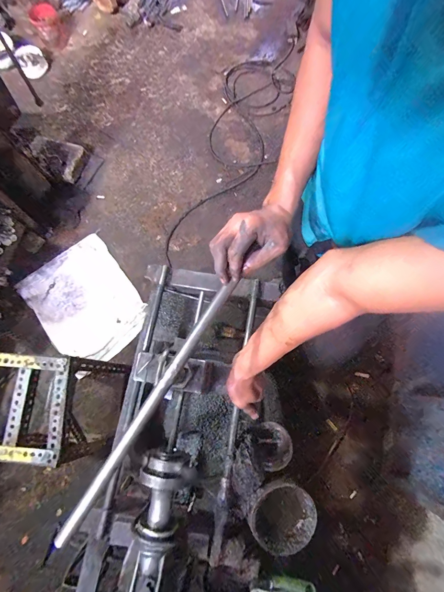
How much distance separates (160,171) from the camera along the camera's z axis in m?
1.565

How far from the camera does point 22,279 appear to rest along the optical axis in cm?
135.2

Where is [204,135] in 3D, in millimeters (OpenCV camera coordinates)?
(-101, -903, 1625)

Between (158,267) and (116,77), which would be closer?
(158,267)

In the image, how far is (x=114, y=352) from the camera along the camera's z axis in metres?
1.279

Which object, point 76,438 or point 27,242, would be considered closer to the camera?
point 76,438

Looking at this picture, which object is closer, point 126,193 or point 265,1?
point 126,193

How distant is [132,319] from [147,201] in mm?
629

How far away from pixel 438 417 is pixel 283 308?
0.912 metres

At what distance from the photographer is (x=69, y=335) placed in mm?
1309

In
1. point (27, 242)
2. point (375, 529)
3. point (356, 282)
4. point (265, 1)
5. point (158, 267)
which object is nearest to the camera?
point (356, 282)

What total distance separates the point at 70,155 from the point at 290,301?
5.088 ft

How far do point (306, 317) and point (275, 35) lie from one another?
2.233 meters

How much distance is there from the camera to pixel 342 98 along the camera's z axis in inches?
13.01

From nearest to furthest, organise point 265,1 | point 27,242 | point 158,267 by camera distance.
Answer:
point 158,267
point 27,242
point 265,1

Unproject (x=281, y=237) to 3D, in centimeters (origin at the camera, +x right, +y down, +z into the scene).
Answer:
(7.9, -7.9, 38.9)

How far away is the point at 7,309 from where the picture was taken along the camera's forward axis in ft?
4.152

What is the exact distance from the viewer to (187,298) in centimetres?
69.0

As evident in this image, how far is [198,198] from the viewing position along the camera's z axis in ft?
4.975

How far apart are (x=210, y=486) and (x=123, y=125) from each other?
1.812 metres

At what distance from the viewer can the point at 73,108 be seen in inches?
65.73

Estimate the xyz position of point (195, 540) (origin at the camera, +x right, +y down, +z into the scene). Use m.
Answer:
(-0.046, 0.427, 0.506)

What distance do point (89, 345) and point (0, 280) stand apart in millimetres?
421
